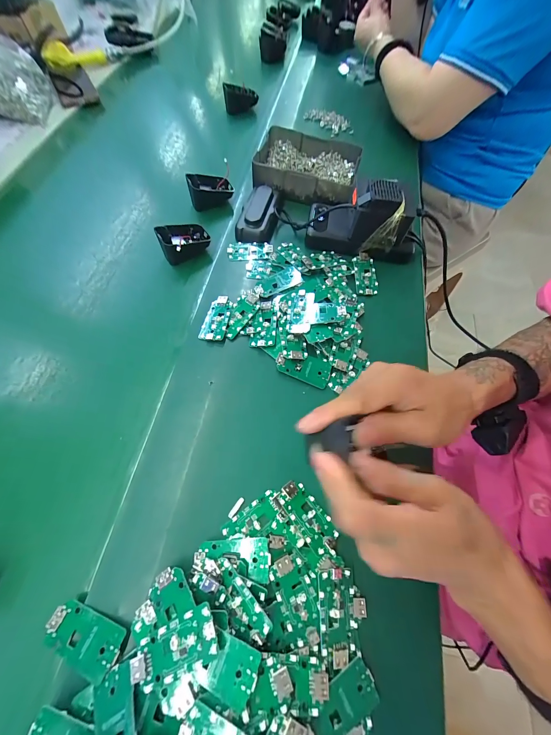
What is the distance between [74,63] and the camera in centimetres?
65.9

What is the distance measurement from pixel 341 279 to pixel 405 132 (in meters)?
0.50

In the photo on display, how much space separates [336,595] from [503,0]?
0.82m

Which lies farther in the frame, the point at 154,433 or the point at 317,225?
the point at 317,225

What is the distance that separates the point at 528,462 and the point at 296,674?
0.32 meters

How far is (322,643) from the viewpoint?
8.65 inches

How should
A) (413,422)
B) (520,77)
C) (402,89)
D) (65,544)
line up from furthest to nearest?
(65,544), (402,89), (520,77), (413,422)

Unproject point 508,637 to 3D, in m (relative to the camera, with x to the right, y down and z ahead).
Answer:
(0.150, 0.173, 0.179)

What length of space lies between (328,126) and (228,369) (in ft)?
1.86

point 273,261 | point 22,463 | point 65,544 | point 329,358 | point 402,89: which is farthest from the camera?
point 22,463

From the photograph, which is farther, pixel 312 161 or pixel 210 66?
pixel 210 66

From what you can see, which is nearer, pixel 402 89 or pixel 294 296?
pixel 294 296

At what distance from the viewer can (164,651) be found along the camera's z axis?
199mm

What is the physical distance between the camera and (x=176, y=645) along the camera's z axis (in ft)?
0.65

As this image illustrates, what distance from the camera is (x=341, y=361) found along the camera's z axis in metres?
0.32

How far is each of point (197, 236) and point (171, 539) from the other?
0.39 m

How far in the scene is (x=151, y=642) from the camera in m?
0.20

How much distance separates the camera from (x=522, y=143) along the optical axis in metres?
0.54

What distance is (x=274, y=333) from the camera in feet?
1.10

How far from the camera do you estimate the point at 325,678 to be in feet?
0.67

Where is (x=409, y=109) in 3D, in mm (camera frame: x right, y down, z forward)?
(276, -532, 573)

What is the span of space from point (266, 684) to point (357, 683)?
0.238 ft

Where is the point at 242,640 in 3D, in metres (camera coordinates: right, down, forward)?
(-0.025, 0.202, 0.206)
